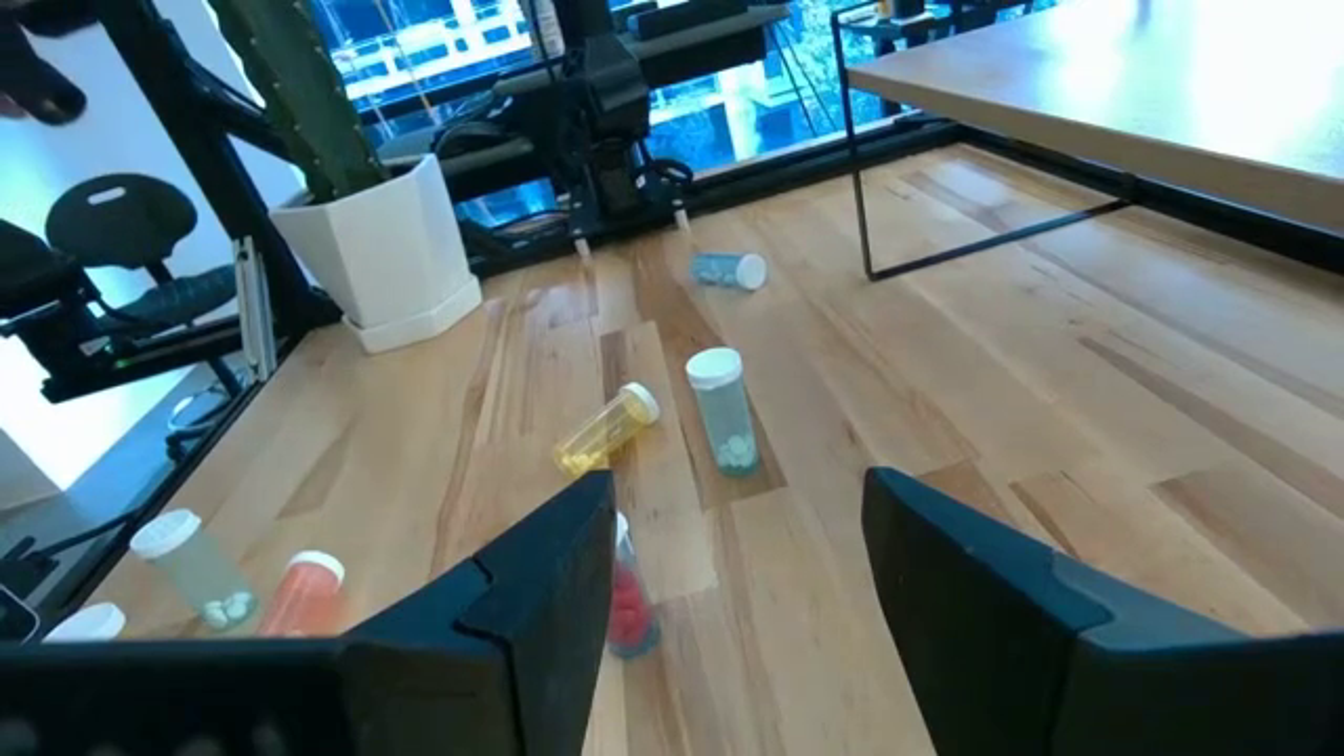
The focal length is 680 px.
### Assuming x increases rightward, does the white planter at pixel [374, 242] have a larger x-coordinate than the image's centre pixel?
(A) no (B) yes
A

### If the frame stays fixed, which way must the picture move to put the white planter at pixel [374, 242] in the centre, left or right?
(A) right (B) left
A

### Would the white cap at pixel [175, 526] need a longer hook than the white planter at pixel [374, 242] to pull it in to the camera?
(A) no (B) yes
A

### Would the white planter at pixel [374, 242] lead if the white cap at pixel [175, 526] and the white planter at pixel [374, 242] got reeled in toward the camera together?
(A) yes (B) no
B

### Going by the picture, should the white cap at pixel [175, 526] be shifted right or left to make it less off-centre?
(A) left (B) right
B

